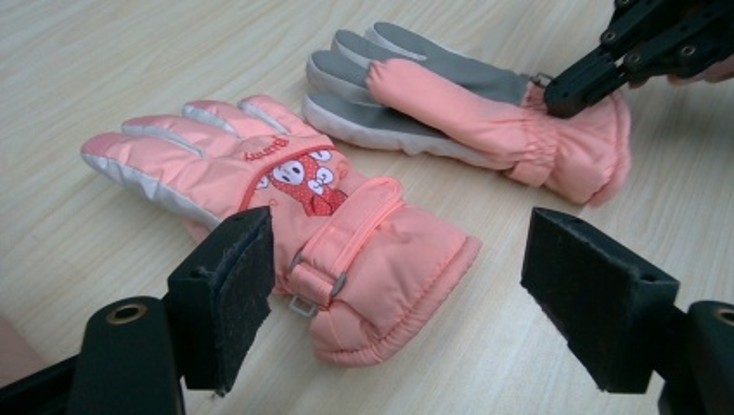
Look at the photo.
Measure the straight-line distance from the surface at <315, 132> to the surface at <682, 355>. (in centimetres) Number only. 20
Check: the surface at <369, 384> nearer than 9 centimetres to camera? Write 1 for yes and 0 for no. 0
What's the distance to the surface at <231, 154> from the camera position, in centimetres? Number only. 19
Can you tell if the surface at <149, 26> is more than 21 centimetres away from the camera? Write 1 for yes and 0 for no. 1
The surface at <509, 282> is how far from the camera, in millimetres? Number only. 222
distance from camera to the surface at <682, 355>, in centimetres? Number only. 6
